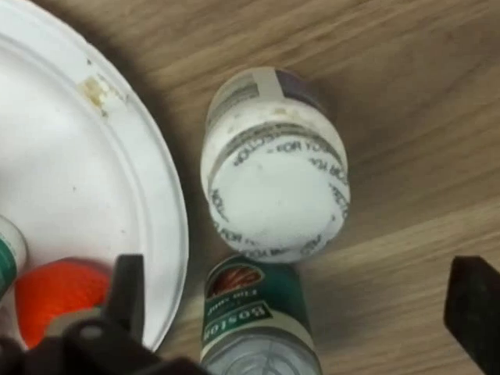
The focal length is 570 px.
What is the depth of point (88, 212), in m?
0.26
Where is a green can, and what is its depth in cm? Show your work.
Location: (258, 351)
Edge pixels: (202, 330), (310, 330)
Size in pixels = 310 − 202 = 108 px
Real size ≈ 4.1 cm
Depth = focal length × real size ÷ size in pixels = 570 × 4.1 ÷ 108 = 21.6 cm
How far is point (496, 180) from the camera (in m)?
0.24
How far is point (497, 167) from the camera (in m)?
0.24
